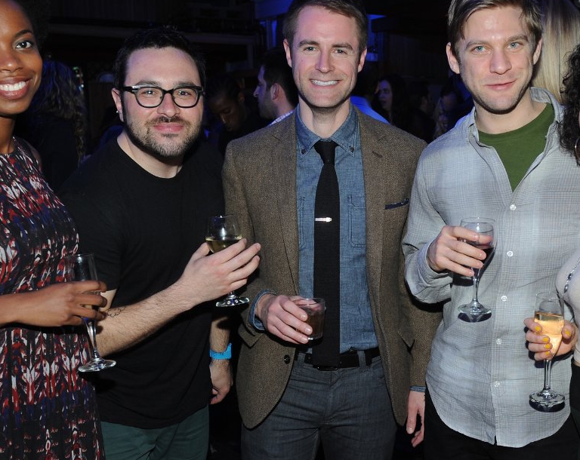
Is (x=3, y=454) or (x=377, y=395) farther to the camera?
(x=377, y=395)

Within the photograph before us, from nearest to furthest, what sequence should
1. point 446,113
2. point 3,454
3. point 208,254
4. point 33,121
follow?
point 3,454 < point 208,254 < point 33,121 < point 446,113

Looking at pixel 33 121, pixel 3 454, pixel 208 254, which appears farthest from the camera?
pixel 33 121

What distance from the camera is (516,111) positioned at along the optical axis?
218 centimetres

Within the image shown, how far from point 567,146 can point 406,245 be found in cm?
58

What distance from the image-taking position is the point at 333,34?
2.34m

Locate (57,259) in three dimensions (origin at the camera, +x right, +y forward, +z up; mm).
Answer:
(-596, 1908, -76)

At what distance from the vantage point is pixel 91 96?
16732 millimetres

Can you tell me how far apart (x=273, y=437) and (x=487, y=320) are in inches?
30.1

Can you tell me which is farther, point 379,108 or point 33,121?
point 379,108

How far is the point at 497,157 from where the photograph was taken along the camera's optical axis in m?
2.16

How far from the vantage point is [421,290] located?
2213mm

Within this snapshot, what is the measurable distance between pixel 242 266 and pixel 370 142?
0.65 metres

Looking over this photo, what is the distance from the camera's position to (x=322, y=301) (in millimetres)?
2095

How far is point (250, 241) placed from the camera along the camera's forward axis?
2.42m

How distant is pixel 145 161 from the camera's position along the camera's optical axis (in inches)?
87.2

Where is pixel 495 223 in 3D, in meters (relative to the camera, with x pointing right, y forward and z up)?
(0.58, 2.11, 0.02)

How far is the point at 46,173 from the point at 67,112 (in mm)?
393

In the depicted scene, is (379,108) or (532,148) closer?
(532,148)

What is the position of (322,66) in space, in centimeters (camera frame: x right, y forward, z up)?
(10, 233, 50)

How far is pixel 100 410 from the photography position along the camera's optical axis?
2.15 meters

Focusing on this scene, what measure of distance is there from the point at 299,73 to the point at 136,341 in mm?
978

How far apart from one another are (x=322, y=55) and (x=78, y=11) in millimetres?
15962
